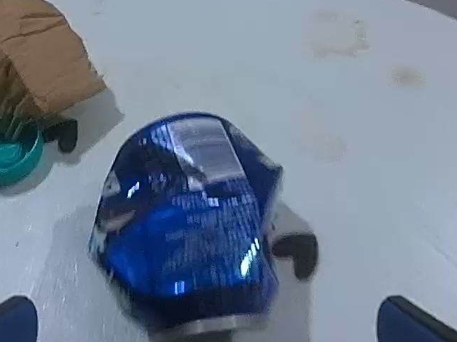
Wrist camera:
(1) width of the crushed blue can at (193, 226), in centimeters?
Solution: 8.1 cm
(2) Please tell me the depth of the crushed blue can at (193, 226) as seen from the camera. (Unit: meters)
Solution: 0.216 m
